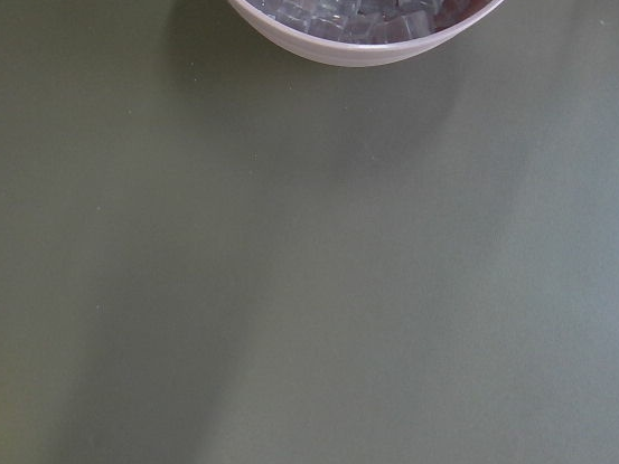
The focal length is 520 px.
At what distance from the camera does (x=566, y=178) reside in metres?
0.351

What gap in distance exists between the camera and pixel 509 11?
1.175 ft

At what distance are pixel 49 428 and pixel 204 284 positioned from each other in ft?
0.431

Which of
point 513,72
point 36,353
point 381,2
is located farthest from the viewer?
point 513,72

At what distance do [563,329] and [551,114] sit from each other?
144mm

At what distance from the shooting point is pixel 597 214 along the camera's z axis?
35.0 cm

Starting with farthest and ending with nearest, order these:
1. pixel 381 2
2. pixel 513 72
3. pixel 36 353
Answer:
pixel 513 72 > pixel 36 353 > pixel 381 2

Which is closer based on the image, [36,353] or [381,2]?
[381,2]

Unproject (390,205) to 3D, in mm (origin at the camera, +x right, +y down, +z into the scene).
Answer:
(53, -18, 344)

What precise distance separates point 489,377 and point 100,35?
34.3 centimetres

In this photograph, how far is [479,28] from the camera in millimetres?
356

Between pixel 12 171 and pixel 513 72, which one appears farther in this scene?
pixel 513 72

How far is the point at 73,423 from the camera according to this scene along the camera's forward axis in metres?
0.324

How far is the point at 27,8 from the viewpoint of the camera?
34.2 cm

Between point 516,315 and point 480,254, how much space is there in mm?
46

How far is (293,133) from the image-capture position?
0.344 meters

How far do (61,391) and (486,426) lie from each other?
271 mm

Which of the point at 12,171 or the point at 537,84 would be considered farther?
the point at 537,84

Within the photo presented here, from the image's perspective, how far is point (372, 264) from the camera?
341 millimetres

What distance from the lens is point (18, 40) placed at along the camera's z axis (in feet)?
1.114

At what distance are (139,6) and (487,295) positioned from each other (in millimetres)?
303

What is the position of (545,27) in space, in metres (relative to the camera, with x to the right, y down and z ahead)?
(0.163, -0.141, 0.359)

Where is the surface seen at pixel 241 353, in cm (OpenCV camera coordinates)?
(-4.4, 7.8, 33.2)
